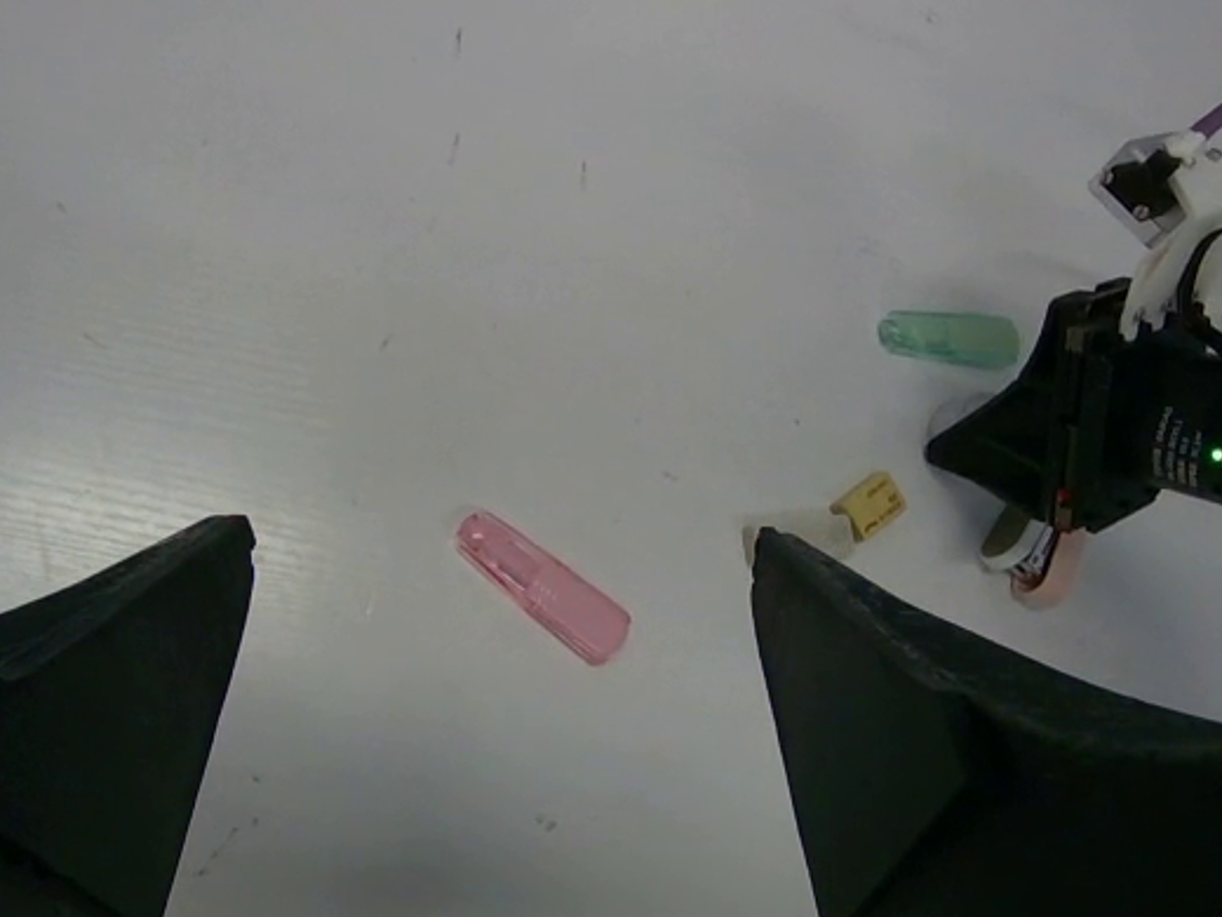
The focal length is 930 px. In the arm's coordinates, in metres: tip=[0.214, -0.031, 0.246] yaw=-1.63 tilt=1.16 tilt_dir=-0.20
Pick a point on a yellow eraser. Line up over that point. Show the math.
Yellow eraser: at (875, 501)
Going straight down, the gripper lands at: (326, 622)
Error right in the image ≈ 0.257 m
Error up in the image ≈ 0.064 m
Image right, in the arm's axes = (cos(yaw), sin(yaw)) = (cos(-1.63), sin(-1.63)) = (-0.059, -0.998)
Image up, in the arm's axes = (-sin(yaw), cos(yaw)) = (0.998, -0.059)
Move = error right · image right + error up · image up = 0.257 · (-0.059, -0.998) + 0.064 · (0.998, -0.059) = (0.049, -0.260) m
Target = tip + move = (0.214, -0.031) + (0.049, -0.260) = (0.263, -0.291) m
Distance to move = √(0.049² + (-0.260)²) = 0.265 m
Lined up to begin with (within 0.02 m)? 0.265 ≥ 0.02, so no
